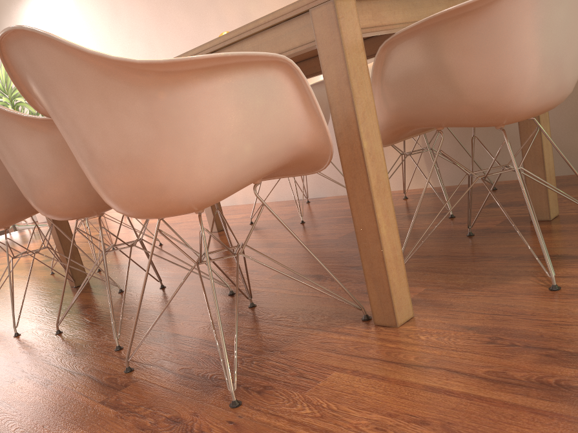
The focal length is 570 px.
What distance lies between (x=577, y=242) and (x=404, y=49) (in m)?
0.81

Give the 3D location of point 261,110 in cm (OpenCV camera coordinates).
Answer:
(-6, -23, 128)

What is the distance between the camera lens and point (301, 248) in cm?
256

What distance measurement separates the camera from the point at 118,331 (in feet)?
6.43

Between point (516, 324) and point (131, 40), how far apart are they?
174 inches

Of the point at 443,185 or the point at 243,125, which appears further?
the point at 443,185

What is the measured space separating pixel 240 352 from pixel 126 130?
0.67m

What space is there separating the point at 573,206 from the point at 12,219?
7.22 ft

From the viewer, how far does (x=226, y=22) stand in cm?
407

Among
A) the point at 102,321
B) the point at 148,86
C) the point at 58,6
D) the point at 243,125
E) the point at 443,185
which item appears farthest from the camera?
the point at 58,6

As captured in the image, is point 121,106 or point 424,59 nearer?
point 121,106

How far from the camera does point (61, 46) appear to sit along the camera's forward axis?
1125 mm

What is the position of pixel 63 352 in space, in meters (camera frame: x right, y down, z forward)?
(-0.76, 0.46, 1.87)

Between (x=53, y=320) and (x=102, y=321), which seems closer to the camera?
(x=102, y=321)

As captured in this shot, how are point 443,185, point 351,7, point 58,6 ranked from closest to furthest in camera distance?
point 351,7 < point 443,185 < point 58,6

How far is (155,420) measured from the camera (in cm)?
123

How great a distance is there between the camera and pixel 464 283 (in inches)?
64.5

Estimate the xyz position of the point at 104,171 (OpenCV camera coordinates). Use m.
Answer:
(-0.41, -0.10, 1.27)

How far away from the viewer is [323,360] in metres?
1.34

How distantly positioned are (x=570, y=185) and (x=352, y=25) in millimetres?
1630

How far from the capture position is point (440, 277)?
1735 millimetres

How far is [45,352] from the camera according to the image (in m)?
1.91

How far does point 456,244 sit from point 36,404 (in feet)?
4.77
